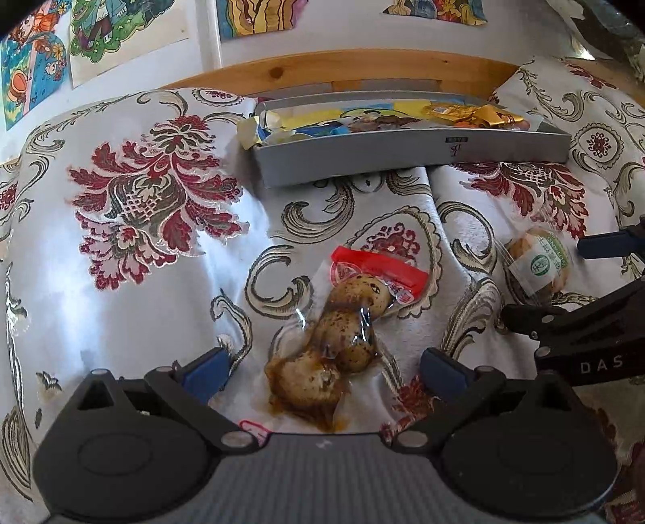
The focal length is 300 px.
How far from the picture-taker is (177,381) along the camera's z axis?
0.293 ft

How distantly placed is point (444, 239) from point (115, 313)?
196 millimetres

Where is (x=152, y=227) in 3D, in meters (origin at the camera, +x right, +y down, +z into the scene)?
(-0.118, -0.035, 0.178)

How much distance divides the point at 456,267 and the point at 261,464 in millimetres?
145

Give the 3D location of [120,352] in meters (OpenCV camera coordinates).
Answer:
(-0.106, 0.038, 0.124)

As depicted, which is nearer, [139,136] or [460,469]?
[460,469]

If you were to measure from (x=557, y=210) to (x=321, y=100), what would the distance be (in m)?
0.357

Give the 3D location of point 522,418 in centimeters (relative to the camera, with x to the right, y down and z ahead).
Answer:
(5.0, 3.5, 5.7)

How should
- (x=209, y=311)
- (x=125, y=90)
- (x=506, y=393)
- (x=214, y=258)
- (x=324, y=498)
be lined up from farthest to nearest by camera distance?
(x=125, y=90), (x=214, y=258), (x=209, y=311), (x=506, y=393), (x=324, y=498)

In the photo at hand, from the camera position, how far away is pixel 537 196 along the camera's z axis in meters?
0.201

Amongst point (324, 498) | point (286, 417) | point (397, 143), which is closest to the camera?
point (324, 498)

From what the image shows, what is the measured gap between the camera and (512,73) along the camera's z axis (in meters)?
0.389

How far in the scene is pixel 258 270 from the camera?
199mm

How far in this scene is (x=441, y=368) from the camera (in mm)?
114

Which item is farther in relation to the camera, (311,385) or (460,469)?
(311,385)

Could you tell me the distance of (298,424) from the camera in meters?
0.118

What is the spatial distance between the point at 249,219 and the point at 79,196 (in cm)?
13.8

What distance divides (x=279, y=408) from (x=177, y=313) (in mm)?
77

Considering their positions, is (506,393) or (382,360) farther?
(382,360)

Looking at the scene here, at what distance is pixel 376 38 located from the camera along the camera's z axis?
0.399m

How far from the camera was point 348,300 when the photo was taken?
0.149m

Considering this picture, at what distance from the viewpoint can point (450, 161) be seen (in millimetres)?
235

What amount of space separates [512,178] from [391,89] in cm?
29.3
